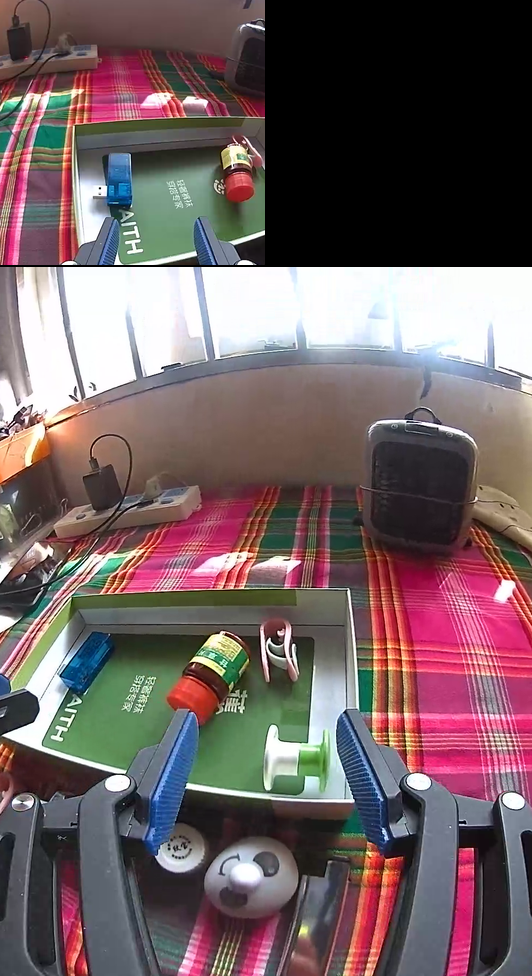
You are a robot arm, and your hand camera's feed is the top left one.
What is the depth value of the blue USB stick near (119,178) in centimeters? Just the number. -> 19.7
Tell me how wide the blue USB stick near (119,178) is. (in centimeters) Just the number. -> 2.3
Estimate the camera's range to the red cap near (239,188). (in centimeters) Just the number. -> 19.5
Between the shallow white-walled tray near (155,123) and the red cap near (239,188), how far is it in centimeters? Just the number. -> 10.8
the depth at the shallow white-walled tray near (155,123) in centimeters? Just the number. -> 23.5
